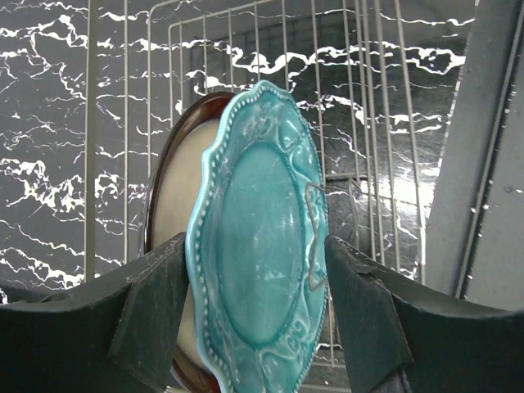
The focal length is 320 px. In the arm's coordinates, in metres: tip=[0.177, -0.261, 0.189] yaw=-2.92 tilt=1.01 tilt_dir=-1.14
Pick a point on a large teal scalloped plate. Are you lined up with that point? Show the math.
Large teal scalloped plate: pixel (251, 245)
Spot straight below the gripper: (308, 237)
Error right in the image ≈ -0.021 m
Error up in the image ≈ -0.003 m
Image right, in the arm's axes = (cos(yaw), sin(yaw)) = (cos(-2.92), sin(-2.92)) = (-0.976, -0.220)
Image up, in the arm's axes = (-sin(yaw), cos(yaw)) = (0.220, -0.976)
Move = error right · image right + error up · image up = -0.021 · (-0.976, -0.220) + (-0.003) · (0.220, -0.976) = (0.020, 0.008) m
New position = tip + move = (0.177, -0.261) + (0.020, 0.008) = (0.197, -0.253) m
Length of the move = √(0.020² + 0.008²) = 0.022 m
Lined up (within 0.02 m)? 0.022 ≥ 0.02, so no
